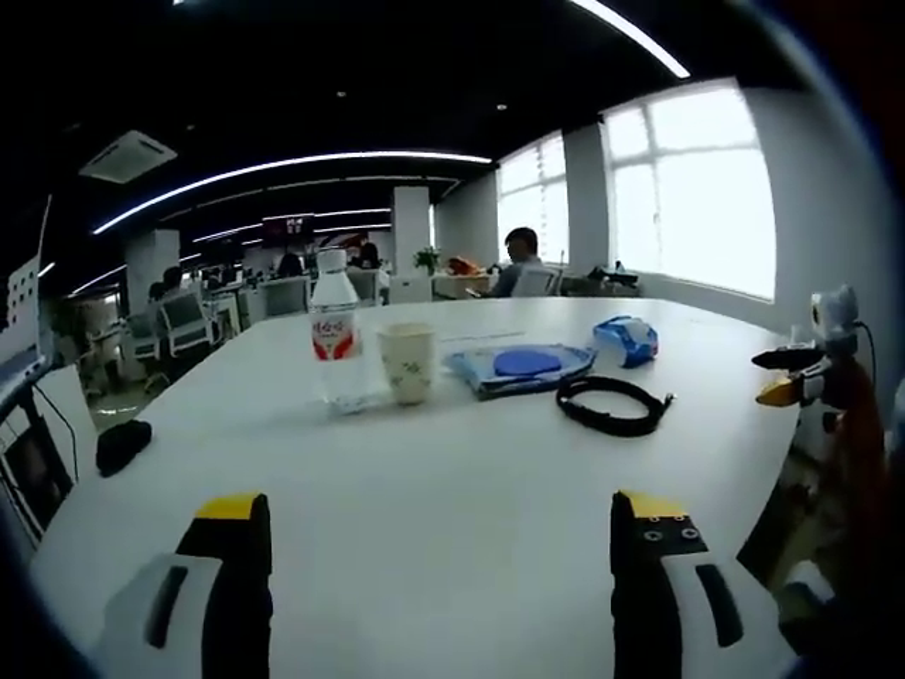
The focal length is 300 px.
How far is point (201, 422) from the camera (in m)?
0.280
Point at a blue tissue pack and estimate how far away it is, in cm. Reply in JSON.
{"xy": [627, 333], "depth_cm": 45.4}
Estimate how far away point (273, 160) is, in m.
3.236
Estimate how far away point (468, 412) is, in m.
0.327
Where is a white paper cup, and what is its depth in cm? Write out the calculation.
Location: (406, 343)
Edges: (382, 363), (433, 363)
Span in the image = 433 - 382 = 51 px
Actual span: about 5.6 cm
Distance from the camera = focal length * actual span / span in the image = 300 * 5.6 / 51 = 32.9 cm
